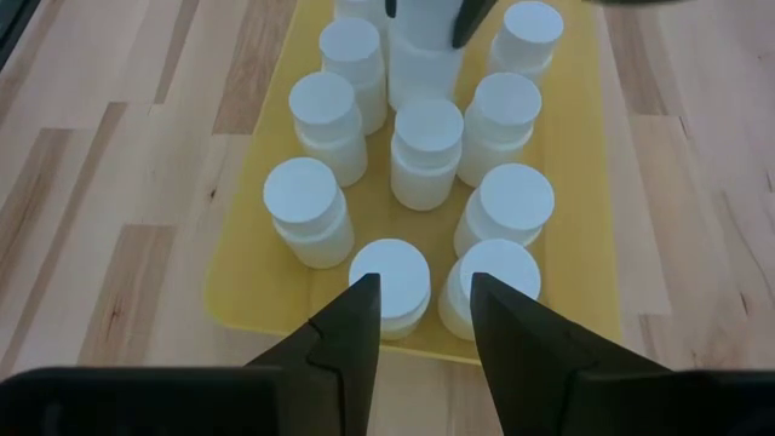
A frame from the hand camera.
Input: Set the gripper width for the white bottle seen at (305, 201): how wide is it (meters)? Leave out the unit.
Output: 0.036
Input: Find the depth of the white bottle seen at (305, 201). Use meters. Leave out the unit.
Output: 0.188
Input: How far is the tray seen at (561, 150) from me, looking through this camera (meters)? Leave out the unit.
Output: 0.275
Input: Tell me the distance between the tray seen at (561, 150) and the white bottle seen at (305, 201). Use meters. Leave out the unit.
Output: 0.186
